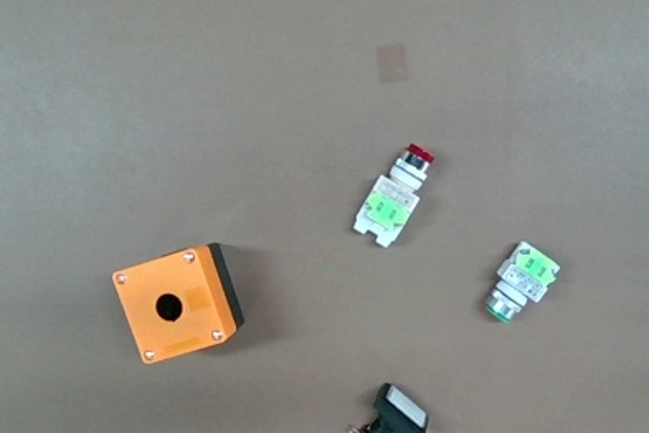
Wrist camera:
**Question:** The orange box — how wide is it in reality?
**Answer:** about 84 mm

**Question:** Please report the distance between the lens and the orange box.
**Answer:** about 492 mm

